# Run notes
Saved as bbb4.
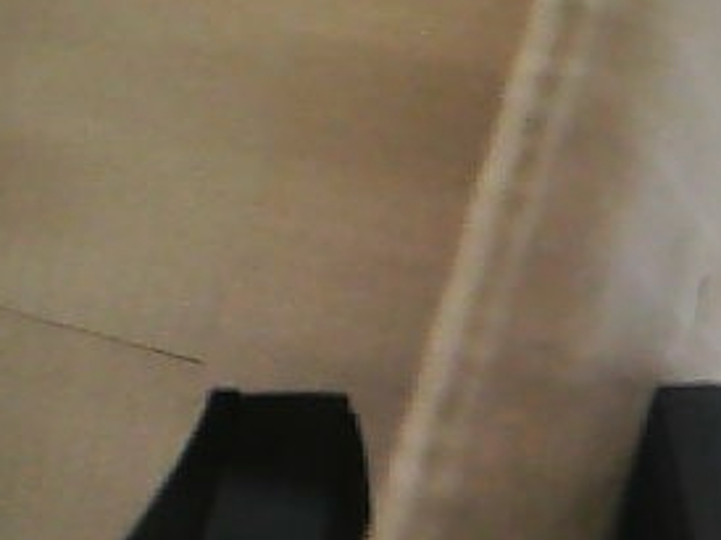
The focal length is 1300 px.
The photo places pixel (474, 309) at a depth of 2.9 inches.
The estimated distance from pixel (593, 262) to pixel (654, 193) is 0.5 inches.
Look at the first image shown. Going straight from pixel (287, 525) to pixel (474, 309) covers 1.0 inches.
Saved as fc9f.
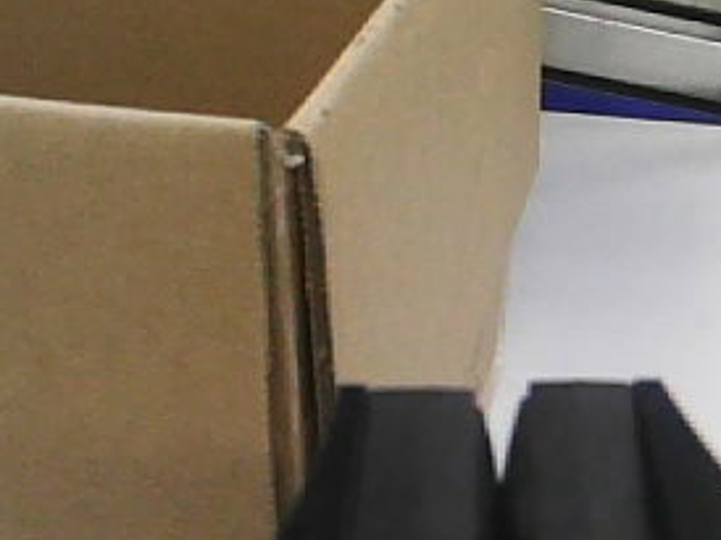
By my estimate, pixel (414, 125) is 12.5 inches from the camera.
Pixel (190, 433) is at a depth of 10.7 inches.
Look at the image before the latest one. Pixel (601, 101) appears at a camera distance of 3.0 inches.
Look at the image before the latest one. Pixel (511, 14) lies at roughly 13.8 inches from the camera.
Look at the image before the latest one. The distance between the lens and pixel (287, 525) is 3.6 inches.
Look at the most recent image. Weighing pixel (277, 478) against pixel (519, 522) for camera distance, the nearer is pixel (519, 522).
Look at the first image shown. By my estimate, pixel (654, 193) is 3.6 inches from the camera.
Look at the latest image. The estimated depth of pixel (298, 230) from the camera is 9.8 inches.
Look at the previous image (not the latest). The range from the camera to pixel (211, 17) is 14.8 inches.
